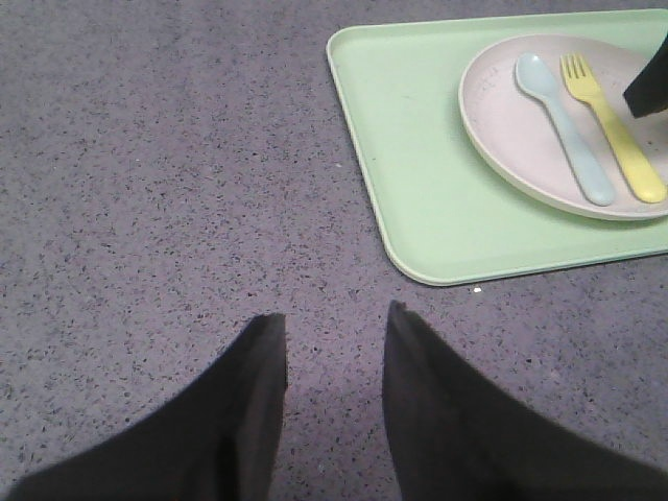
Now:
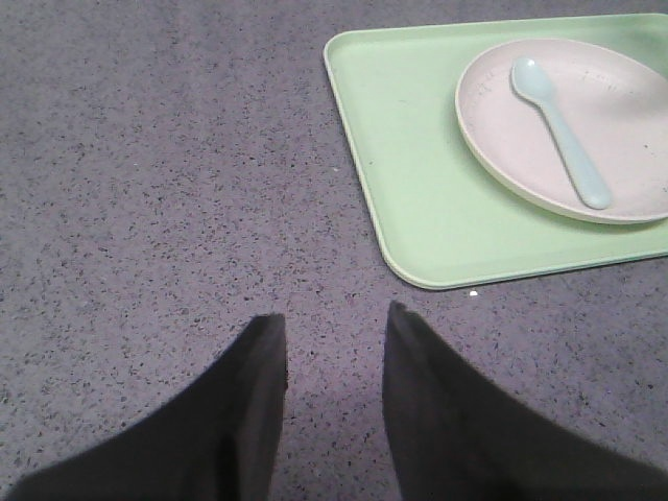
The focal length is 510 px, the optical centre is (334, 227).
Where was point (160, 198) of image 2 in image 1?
[162, 194]
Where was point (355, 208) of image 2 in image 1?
[358, 204]
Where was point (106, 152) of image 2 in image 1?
[109, 148]
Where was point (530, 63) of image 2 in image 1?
[534, 58]
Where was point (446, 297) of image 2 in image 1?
[449, 294]
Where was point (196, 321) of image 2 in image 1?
[199, 317]
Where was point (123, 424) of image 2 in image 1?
[127, 419]
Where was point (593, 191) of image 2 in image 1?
[597, 187]
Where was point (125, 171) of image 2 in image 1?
[128, 167]
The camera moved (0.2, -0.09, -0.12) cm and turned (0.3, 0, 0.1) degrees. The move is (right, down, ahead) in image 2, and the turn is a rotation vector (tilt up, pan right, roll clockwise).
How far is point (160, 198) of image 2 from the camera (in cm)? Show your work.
Same point in image 1: (162, 194)
Lens distortion: small
Corrected for the turn = (162, 194) rotated by (-0.3, 0, -0.1) degrees = (162, 197)
Parallax in x = 162 - 160 = 2 px, too small to triangulate
Depth by eye ≈ 35.9 cm
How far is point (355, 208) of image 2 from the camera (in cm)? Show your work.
Same point in image 1: (358, 204)
Lens distortion: small
Corrected for the turn = (358, 204) rotated by (-0.3, 0, -0.1) degrees = (358, 207)
Parallax in x = 358 - 355 = 3 px, too small to triangulate
Depth by eye ≈ 36.7 cm
